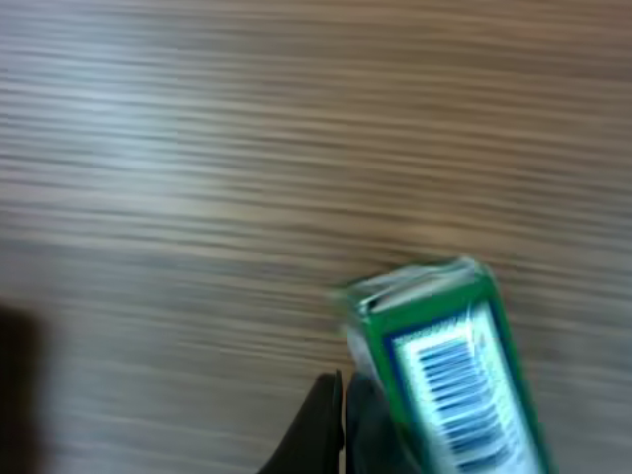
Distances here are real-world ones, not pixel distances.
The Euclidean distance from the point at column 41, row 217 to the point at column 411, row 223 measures 9.7 cm.
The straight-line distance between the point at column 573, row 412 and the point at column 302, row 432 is 7.6 cm.
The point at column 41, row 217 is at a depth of 11.8 cm.
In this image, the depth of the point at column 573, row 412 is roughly 10.2 cm.
